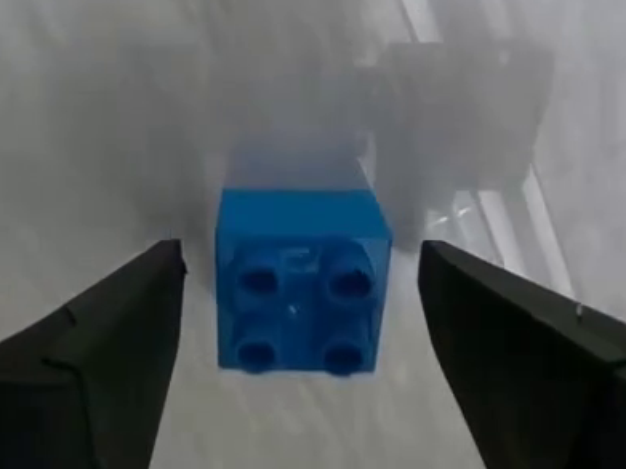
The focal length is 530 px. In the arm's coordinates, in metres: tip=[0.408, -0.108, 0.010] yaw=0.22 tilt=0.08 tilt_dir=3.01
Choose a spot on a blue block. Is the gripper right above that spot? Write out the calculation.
Blue block: pixel (300, 279)
Spot straight below the gripper: (301, 274)
Offset right in the image ≈ -0.001 m
Offset up in the image ≈ 0.005 m
Image right, in the arm's axes = (cos(yaw), sin(yaw)) = (cos(0.22), sin(0.22)) = (0.976, 0.218)
Image up, in the arm's axes = (-sin(yaw), cos(yaw)) = (-0.218, 0.976)
Move = offset right · image right + offset up · image up = -0.001 · (0.976, 0.218) + 0.005 · (-0.218, 0.976) = (-0.002, 0.005) m
New position = tip + move = (0.408, -0.108) + (-0.002, 0.005) = (0.406, -0.103) m
Distance to move = √((-0.002)² + 0.005²) = 0.005 m
Lined up (within 0.02 m)? 0.005 < 0.02, so yes
